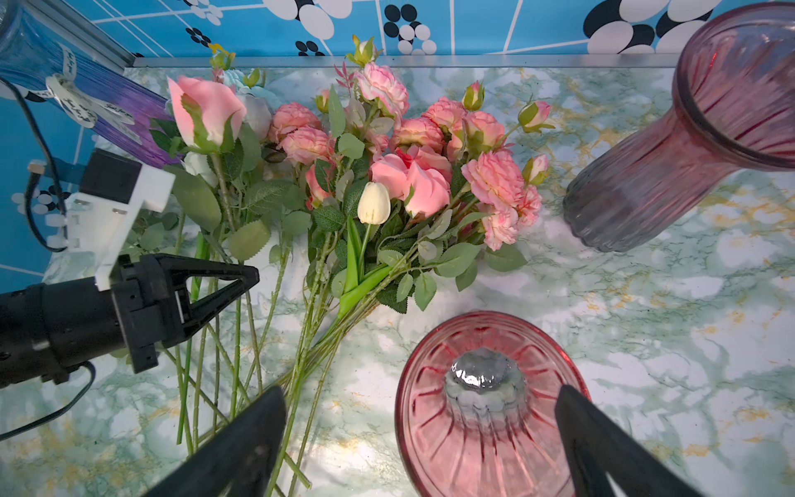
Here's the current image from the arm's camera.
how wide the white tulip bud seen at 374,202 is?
approx. 3.4 cm
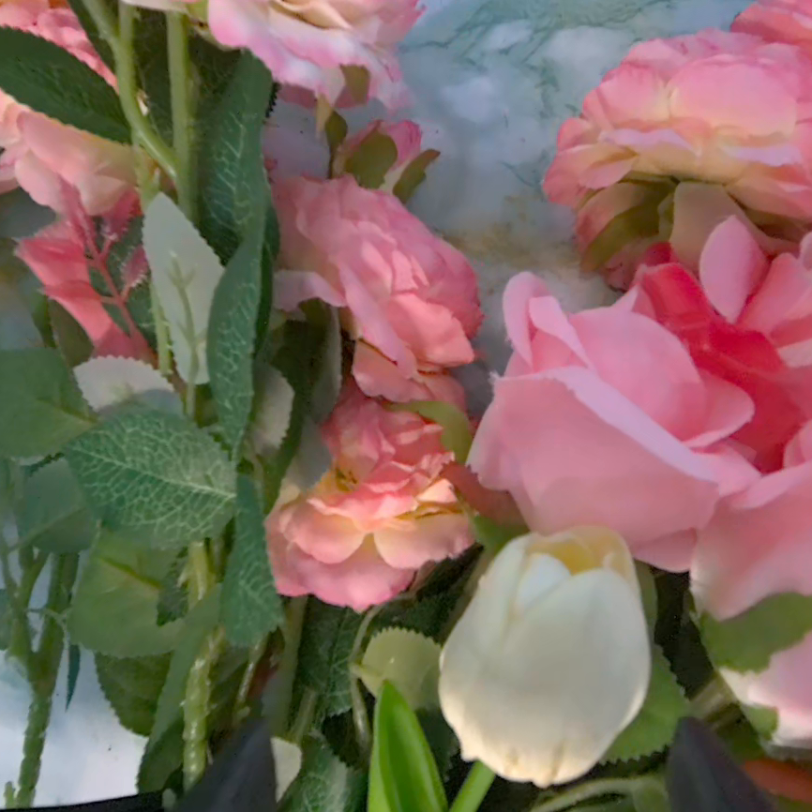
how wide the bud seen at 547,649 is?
approx. 3.8 cm
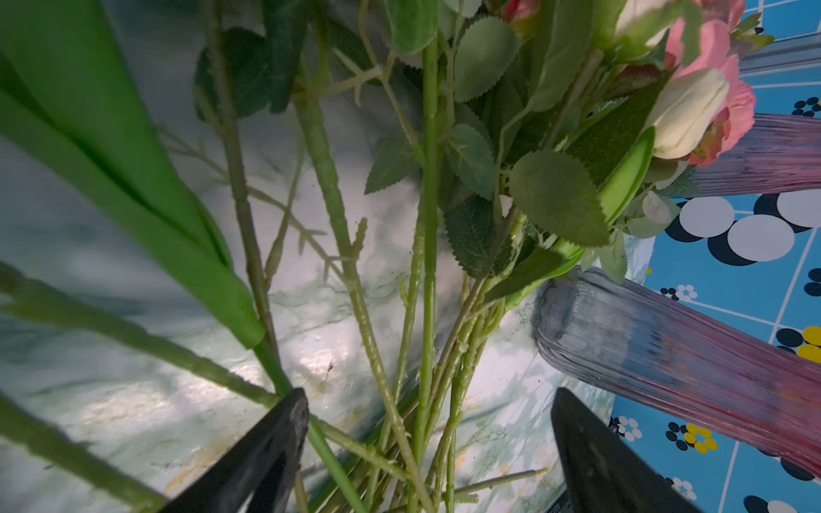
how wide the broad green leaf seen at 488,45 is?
approx. 2.2 cm
